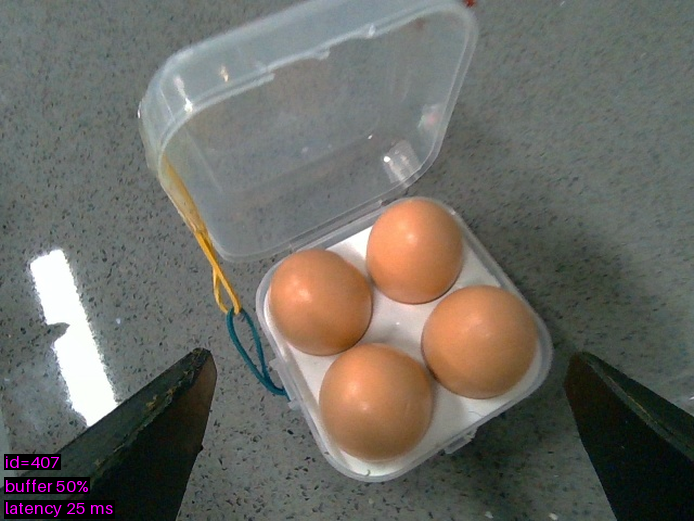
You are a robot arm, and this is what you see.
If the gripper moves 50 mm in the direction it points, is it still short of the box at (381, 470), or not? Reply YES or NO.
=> NO
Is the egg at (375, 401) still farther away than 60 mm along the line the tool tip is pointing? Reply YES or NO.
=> NO
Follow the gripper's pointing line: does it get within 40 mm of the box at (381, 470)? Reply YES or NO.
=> NO
